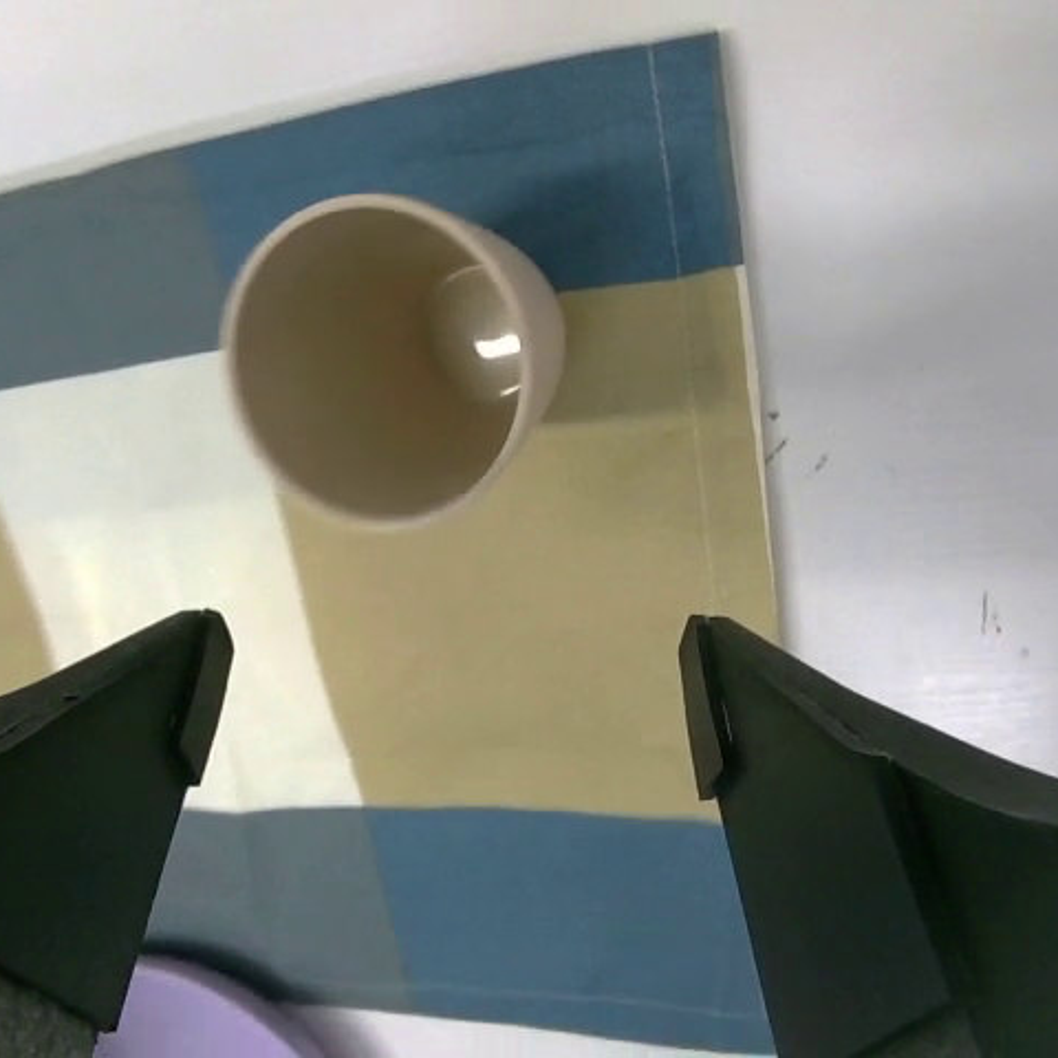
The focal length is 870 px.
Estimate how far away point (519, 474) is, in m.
0.31
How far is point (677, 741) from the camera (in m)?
0.32
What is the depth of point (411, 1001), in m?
0.39
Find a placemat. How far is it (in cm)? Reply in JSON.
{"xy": [452, 825], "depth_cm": 35.6}
